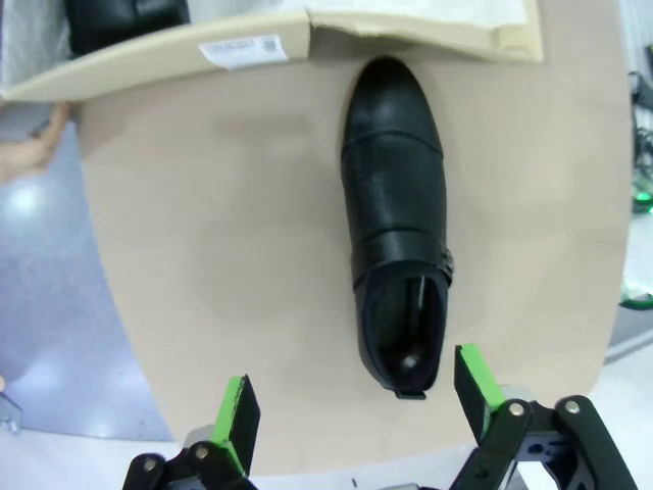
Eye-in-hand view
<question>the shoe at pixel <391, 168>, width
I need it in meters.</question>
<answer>0.076</answer>
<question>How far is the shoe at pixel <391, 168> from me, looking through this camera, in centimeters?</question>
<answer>26.6</answer>
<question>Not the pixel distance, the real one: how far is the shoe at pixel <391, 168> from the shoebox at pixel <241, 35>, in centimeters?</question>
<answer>14.3</answer>
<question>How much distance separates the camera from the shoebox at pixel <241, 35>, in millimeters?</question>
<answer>175</answer>
